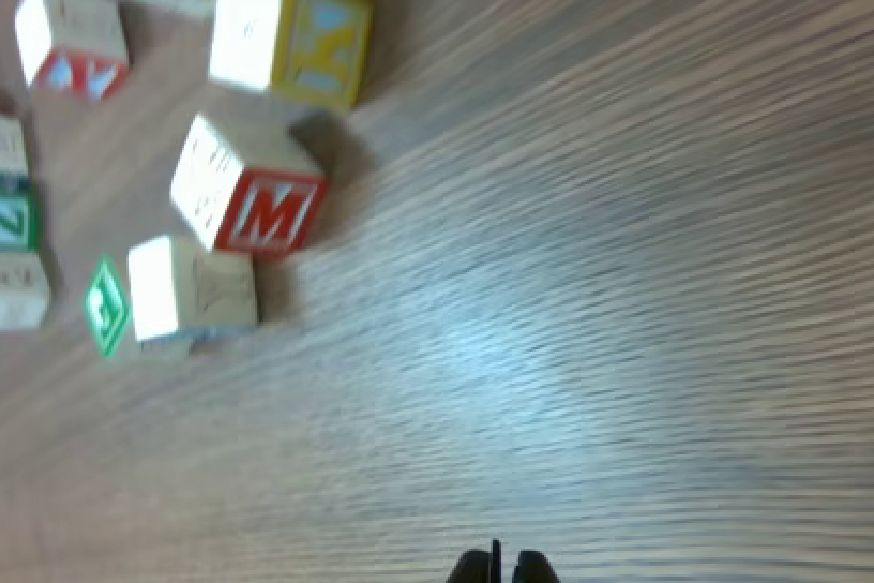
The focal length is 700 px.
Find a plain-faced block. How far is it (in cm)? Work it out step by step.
Position in the image: (71, 41)
Edge pixels: (15, 27), (126, 51)
Size in pixels = sqrt((126 - 15)**2 + (51 - 27)**2) = 114 px
Physical size ~ 4.4 cm
Distance from the camera = focal length * physical size / size in pixels = 700 * 4.4 / 114 = 27.0 cm
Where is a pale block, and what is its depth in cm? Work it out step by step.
Position in the image: (1, 283)
Edge pixels: (4, 253), (4, 331)
Size in pixels = 331 - 253 = 78 px
Physical size ~ 3.9 cm
Distance from the camera = focal length * physical size / size in pixels = 700 * 3.9 / 78 = 35.0 cm
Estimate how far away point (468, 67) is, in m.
0.180
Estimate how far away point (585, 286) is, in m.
0.162
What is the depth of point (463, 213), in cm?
18.3
